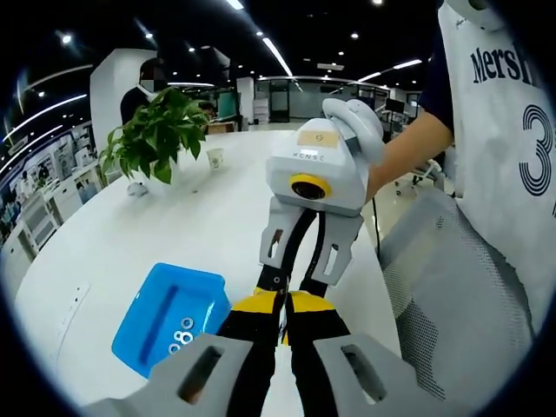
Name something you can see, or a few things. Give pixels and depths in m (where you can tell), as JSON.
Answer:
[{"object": "container", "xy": [165, 317], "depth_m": 0.197}, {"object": "grey mesh chair", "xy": [453, 294]}]

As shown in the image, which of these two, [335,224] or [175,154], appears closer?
[335,224]

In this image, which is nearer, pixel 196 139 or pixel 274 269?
pixel 274 269

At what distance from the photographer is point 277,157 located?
4.34 inches

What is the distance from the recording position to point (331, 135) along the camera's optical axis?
0.107 metres

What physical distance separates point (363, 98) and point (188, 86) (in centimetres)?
539.0

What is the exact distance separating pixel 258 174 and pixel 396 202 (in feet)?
6.364

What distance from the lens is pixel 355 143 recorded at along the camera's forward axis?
0.364 feet

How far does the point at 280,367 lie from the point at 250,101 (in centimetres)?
655.2

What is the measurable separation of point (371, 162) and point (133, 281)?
1.328 ft

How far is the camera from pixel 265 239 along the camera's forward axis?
16.6 cm

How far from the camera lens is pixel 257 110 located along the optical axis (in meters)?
5.603

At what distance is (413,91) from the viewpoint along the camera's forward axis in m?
4.025

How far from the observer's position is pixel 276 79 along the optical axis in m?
5.031

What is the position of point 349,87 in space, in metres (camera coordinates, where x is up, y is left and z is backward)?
(4.069, -2.268, -4.816)

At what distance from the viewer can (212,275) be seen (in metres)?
0.218

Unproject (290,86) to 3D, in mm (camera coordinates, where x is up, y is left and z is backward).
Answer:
(4117, -304, -5143)

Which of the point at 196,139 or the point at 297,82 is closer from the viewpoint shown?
the point at 196,139
